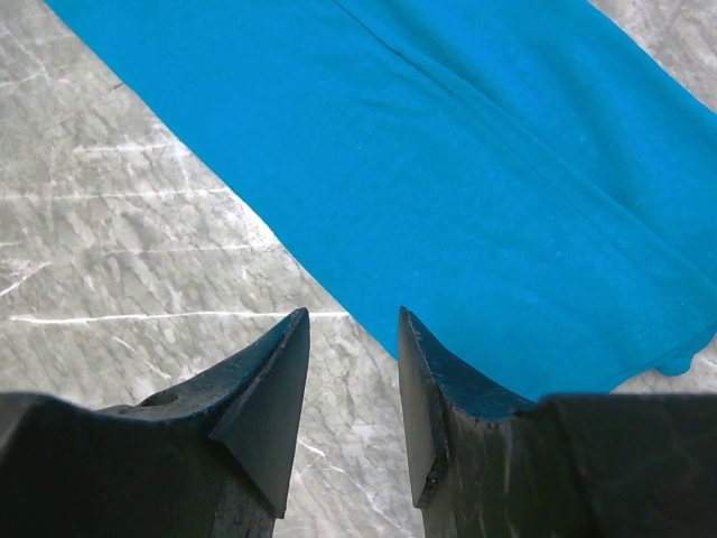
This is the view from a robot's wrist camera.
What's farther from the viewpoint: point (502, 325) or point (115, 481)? Point (502, 325) sits farther back.
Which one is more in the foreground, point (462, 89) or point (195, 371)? The nearer one is point (462, 89).
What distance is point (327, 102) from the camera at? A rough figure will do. Depth: 24 centimeters.
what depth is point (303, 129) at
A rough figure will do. I'd estimate 25 centimeters.
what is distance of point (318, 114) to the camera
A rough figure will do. Estimated at 25 centimeters.
